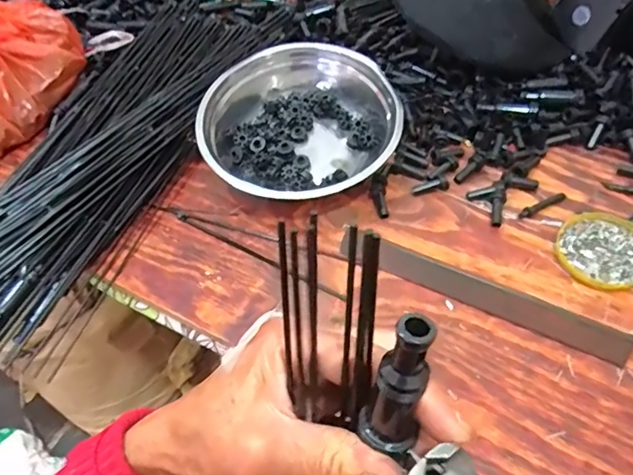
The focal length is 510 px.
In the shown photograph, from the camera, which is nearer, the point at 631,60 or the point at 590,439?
the point at 590,439

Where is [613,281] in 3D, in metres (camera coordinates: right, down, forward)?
(0.274, 0.040, 0.474)

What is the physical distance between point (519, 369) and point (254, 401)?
0.293 m

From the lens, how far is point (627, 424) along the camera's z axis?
1.300 ft

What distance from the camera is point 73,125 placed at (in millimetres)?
651

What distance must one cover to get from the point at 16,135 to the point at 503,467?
67.4cm

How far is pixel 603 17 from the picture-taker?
603 mm

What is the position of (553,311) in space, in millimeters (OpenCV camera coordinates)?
(206, 65, 448)

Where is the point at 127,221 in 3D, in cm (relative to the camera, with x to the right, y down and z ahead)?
(-20.9, -1.7, 56.8)

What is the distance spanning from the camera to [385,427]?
20.1cm

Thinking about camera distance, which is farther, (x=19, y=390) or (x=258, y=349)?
(x=19, y=390)

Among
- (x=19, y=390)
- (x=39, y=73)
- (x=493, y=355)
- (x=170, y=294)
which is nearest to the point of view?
(x=493, y=355)

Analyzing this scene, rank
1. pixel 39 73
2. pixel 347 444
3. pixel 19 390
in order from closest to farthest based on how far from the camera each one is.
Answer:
pixel 347 444
pixel 39 73
pixel 19 390

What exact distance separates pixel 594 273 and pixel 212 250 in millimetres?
377

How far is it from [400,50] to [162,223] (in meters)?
0.394

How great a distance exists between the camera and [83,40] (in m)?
0.769

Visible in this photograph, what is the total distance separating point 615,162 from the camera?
572mm

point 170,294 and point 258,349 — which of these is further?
point 170,294

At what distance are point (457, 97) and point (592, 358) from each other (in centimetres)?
35.8

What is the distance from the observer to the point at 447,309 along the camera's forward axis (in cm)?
47.5

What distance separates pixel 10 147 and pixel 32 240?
8.51 inches

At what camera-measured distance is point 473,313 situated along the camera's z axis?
47.0 centimetres

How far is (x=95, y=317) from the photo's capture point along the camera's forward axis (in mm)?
935
